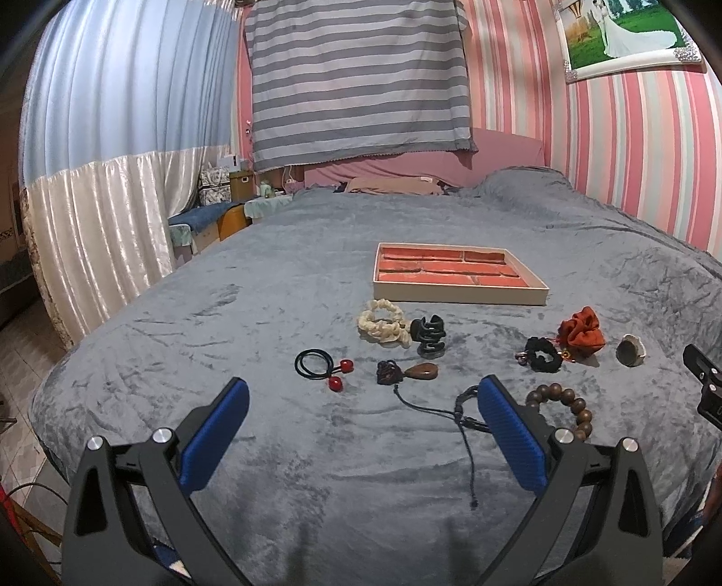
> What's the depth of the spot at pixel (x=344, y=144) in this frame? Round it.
Its depth is about 189cm.
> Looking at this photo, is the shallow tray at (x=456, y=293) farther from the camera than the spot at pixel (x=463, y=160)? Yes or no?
No.
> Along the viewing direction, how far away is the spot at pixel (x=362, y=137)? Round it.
I'd say 186cm.
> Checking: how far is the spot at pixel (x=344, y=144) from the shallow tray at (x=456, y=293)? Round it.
That's roughly 187cm.
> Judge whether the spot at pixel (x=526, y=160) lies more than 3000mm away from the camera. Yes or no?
No.
